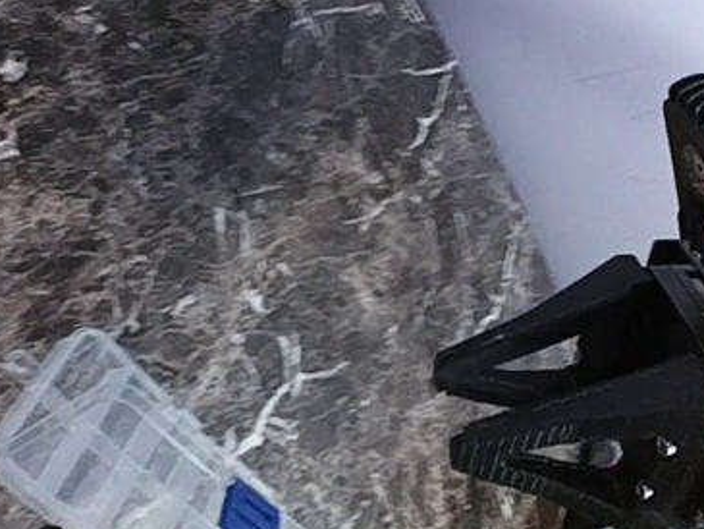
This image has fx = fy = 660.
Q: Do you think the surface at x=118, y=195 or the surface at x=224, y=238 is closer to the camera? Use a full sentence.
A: Of the surface at x=118, y=195 and the surface at x=224, y=238, nearest the camera position is the surface at x=118, y=195.
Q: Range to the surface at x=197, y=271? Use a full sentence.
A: The surface at x=197, y=271 appears at a camera distance of 31.0 centimetres.
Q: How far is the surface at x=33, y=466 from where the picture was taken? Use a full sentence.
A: The range from the camera to the surface at x=33, y=466 is 22.1 centimetres.
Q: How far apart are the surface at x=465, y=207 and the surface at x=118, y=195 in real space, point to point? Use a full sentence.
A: The real-world distance between the surface at x=465, y=207 and the surface at x=118, y=195 is approximately 34.5 centimetres.
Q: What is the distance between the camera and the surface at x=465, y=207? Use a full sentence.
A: The photo places the surface at x=465, y=207 at a depth of 56.0 centimetres.
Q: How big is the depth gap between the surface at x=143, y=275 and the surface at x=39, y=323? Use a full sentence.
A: The additional distance from the camera to the surface at x=143, y=275, beyond the surface at x=39, y=323, is 4.6 centimetres.
